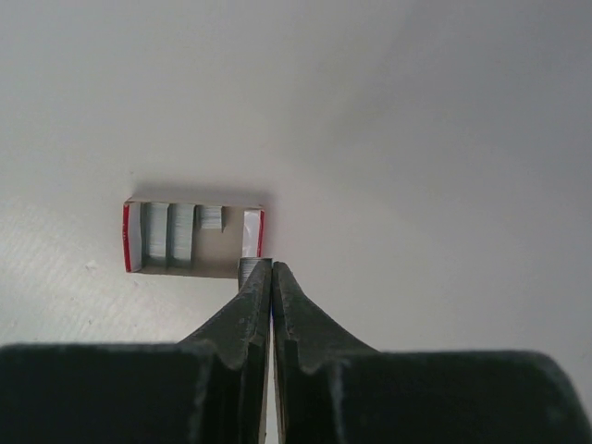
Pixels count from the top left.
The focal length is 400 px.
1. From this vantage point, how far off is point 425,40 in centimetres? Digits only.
18.8
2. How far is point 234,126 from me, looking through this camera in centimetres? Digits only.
19.2
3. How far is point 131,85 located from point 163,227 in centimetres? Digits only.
7.0
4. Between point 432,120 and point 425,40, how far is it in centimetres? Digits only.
3.7
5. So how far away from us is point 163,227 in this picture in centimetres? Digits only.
20.0
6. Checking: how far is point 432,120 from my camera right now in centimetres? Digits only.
19.9
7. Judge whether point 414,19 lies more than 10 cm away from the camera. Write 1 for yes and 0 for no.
1
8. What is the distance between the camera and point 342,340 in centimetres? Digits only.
7.7
